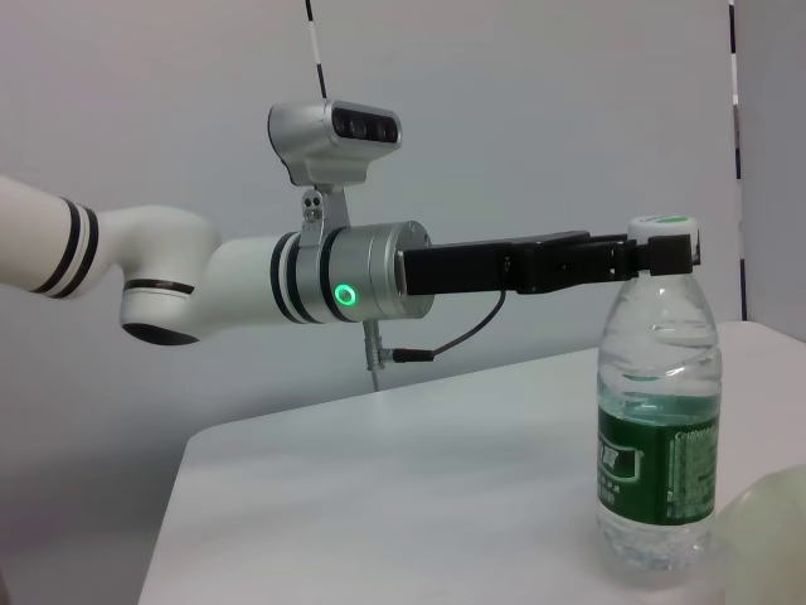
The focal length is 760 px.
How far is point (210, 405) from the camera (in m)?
0.769
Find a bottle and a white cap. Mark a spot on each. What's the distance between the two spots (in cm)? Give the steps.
Bottle: at (659, 349), depth ≈ 39.6 cm
White cap: at (645, 227), depth ≈ 39.3 cm
Gap in the image plane ≈ 6.3 cm
Depth gap = 39.6 - 39.3 = 0.3 cm
Straight-line distance = √(gap in the image plane² + depth gap²) = √(6.3² + 0.3²) = 6.3 cm
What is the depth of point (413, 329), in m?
0.806
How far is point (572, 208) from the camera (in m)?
0.789
